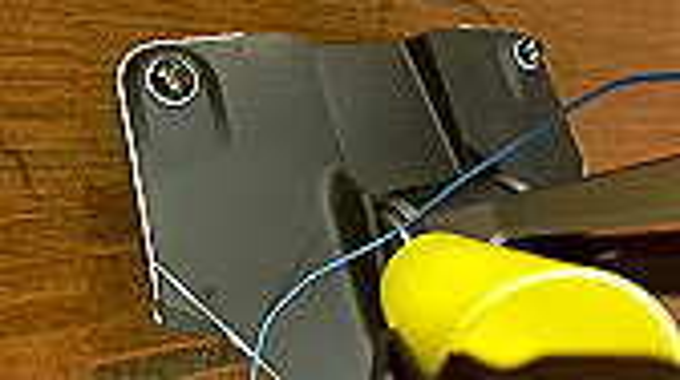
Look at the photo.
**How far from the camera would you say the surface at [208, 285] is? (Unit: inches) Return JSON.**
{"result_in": 14.5}

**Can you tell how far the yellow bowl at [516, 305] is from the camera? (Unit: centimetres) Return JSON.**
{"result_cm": 15.9}

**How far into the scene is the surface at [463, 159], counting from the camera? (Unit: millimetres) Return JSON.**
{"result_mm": 528}

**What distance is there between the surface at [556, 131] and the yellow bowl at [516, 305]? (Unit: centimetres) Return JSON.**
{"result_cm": 53.4}

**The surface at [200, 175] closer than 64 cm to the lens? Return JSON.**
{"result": true}

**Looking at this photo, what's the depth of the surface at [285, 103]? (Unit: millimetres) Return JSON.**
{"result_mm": 444}

